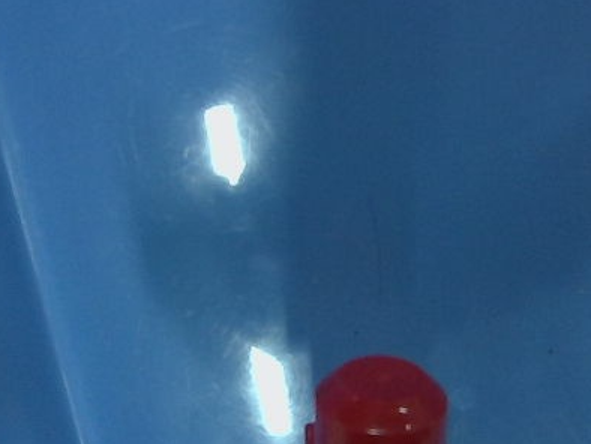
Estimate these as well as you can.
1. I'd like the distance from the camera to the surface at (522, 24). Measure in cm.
16.1
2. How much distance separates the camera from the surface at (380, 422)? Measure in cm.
12.5
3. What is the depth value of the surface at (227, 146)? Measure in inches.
6.7
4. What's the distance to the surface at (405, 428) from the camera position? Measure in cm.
12.4
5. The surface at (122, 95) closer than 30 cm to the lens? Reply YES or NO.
YES
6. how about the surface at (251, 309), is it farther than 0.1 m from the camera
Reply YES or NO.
YES
